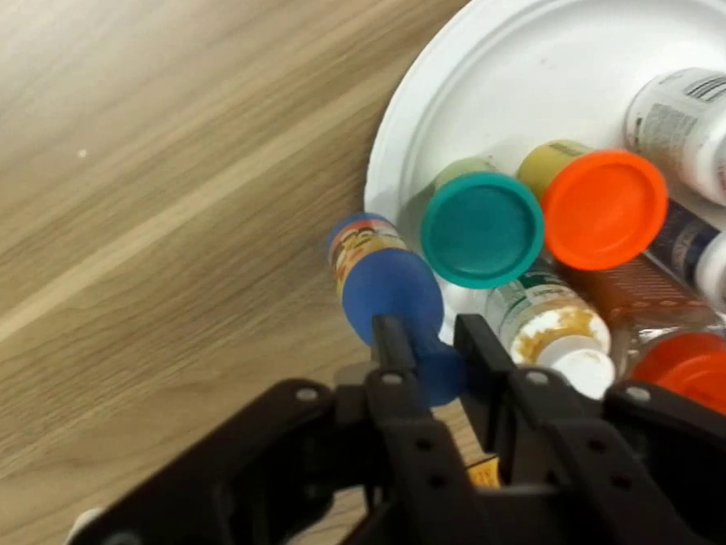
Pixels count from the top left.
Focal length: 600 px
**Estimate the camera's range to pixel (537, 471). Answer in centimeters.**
Approximately 11.0 centimeters

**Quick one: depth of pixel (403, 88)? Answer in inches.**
Approximately 10.3 inches

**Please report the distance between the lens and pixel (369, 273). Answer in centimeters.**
Approximately 19.0 centimeters

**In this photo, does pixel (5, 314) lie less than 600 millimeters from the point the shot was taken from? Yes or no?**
Yes

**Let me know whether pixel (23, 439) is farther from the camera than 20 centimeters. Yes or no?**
Yes

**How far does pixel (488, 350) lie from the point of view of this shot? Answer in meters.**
Approximately 0.147 meters

